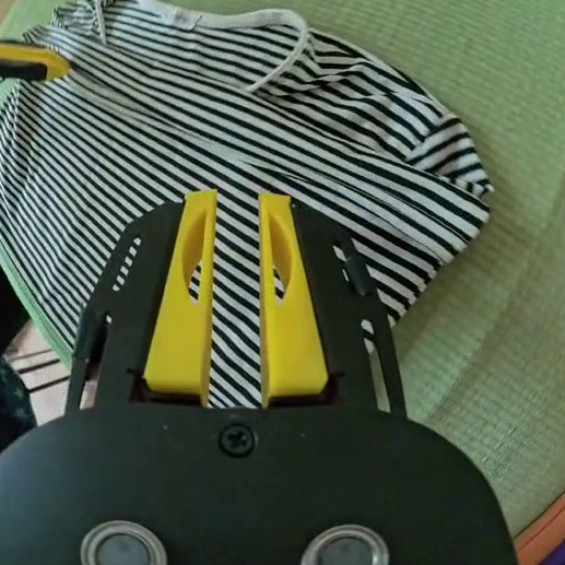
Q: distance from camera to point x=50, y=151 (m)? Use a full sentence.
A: The camera's distance to point x=50, y=151 comes out to 0.257 meters.
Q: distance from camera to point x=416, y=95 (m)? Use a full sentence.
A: The camera's distance to point x=416, y=95 comes out to 0.151 meters.
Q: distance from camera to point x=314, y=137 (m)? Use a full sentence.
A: The camera's distance to point x=314, y=137 comes out to 0.171 meters.
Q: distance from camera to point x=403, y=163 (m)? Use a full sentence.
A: The camera's distance to point x=403, y=163 comes out to 0.160 meters.
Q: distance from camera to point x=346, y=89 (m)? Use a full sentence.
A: The camera's distance to point x=346, y=89 comes out to 0.164 meters.
